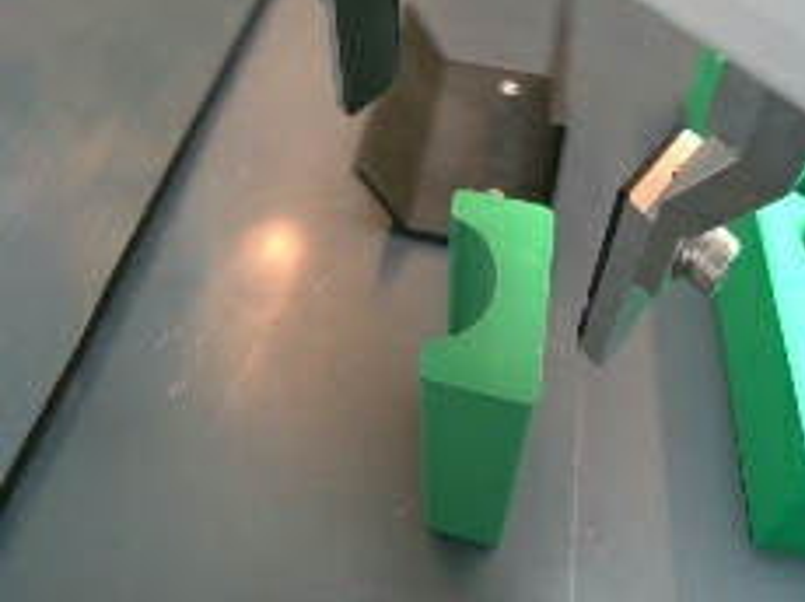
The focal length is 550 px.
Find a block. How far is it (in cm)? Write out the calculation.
Position in the image: (481, 386)
Opposite edges: (421, 356), (541, 380)
Size in the image = sqrt((541 - 421)^2 + (380 - 356)^2) = 122 px
Actual size ≈ 3.6 cm
Depth = focal length * actual size / size in the image = 550 * 3.6 / 122 = 16.2 cm
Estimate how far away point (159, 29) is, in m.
0.341
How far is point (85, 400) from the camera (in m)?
0.268
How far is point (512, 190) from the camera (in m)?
0.323
